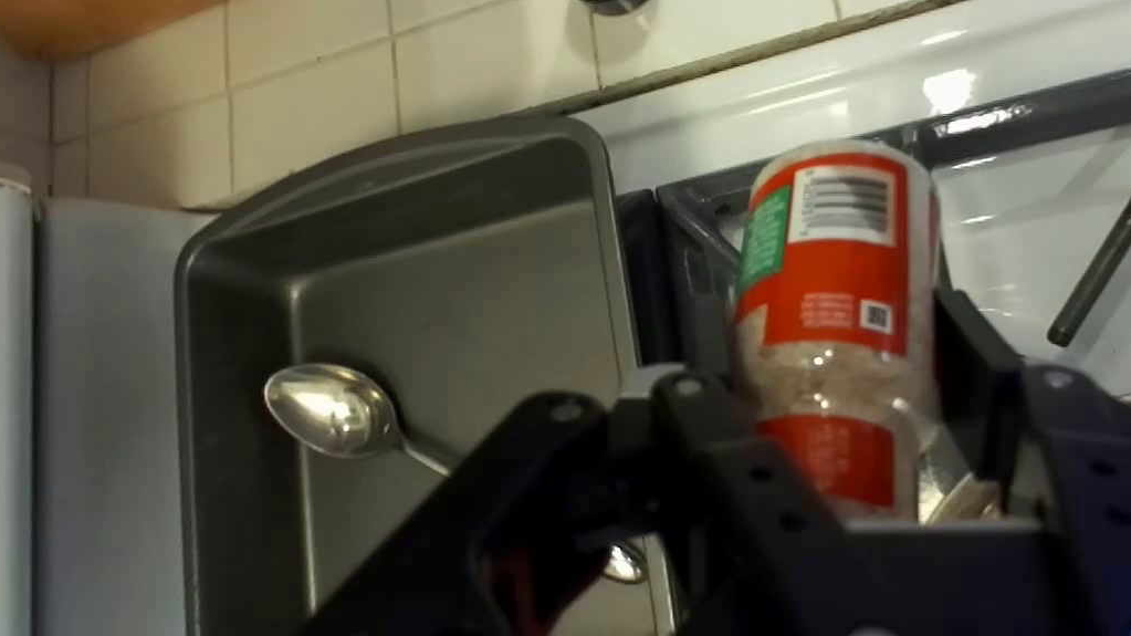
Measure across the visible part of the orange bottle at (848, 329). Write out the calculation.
Actual size ≈ 3.8 cm
Edges: (736, 330), (933, 329)
Size in the image = √((933 - 736)² + (330 - 329)²) = 197 px
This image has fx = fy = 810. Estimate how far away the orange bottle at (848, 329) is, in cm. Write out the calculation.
Distance = focal length · actual size / size in the image = 810 · 3.8 / 197 = 15.6 cm
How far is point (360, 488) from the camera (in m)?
0.371
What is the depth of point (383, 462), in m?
0.368
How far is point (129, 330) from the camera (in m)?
0.410
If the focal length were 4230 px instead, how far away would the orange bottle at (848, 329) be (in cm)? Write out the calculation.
Distance = focal length · actual size / size in the image = 4230 · 3.8 / 197 = 81.6 cm
